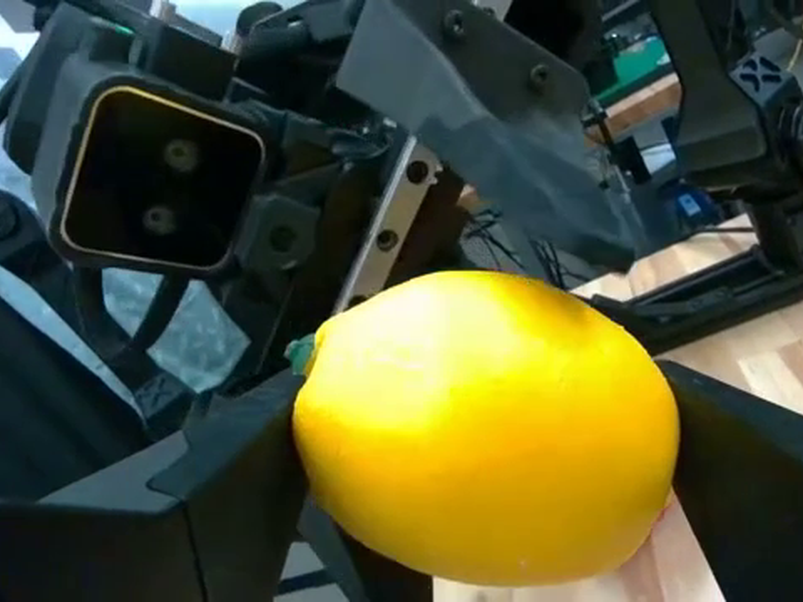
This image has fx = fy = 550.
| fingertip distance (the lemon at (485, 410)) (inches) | 1.5 |
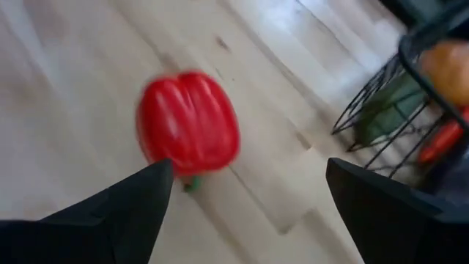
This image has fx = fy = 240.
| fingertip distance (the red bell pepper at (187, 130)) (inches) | 2.7 |
